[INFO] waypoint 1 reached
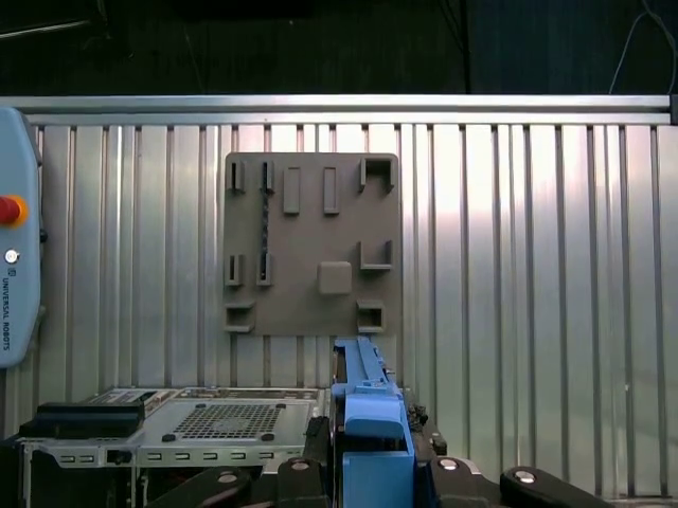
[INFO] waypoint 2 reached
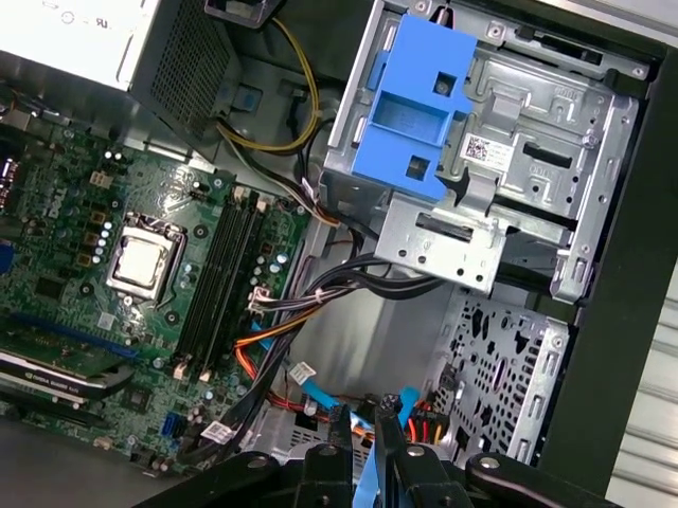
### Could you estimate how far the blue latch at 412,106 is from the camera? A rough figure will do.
204 mm

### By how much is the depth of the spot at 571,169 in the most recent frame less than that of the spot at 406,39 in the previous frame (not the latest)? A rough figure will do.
1137 mm

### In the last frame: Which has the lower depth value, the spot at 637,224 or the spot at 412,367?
the spot at 637,224

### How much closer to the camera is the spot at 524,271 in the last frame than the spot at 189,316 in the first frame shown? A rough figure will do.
274 mm

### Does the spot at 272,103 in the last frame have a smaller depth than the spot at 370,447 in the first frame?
nope

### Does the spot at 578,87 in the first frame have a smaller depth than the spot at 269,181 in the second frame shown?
nope

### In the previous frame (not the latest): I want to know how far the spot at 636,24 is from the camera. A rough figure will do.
1377 mm

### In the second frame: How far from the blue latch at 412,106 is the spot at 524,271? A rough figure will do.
106 mm

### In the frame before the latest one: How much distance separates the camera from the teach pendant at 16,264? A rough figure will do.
458 mm

